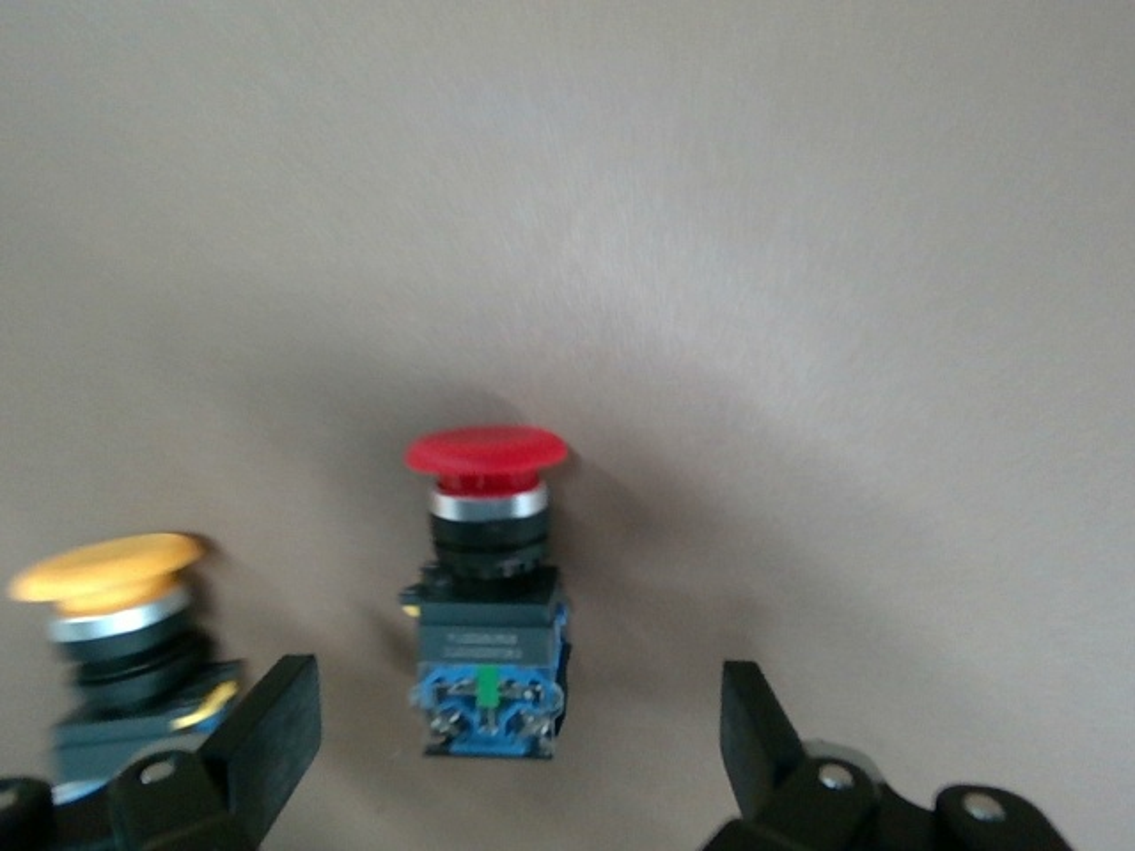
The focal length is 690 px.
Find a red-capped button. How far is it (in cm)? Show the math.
Location: (486, 460)
Edge pixels: (407, 461), (559, 461)
Span in pixels = 559 - 407 = 152 px
True span ≈ 3.7 cm
Depth = focal length * true span / span in pixels = 690 * 3.7 / 152 = 16.8 cm
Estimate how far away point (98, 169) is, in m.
0.185
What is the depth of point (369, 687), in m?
0.194
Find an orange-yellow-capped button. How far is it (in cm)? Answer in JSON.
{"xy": [116, 575], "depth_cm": 16.3}
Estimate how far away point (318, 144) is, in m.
0.181
